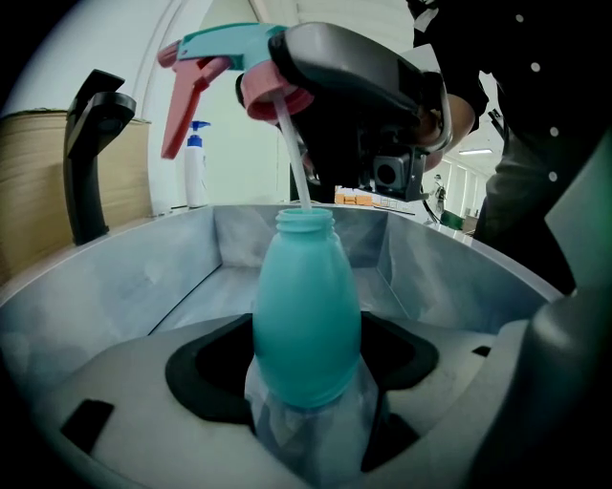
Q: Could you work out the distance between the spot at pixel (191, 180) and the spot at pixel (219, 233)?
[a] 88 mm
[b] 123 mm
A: b
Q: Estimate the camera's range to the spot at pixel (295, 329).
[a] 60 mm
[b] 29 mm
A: a
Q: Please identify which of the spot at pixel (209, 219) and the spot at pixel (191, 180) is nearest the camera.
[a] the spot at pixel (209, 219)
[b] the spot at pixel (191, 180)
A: b
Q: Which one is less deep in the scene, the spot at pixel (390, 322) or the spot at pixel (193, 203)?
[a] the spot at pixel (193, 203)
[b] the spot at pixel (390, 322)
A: b
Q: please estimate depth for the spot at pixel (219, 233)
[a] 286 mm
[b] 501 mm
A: a
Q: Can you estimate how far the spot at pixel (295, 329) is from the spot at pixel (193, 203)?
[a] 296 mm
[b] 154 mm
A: a
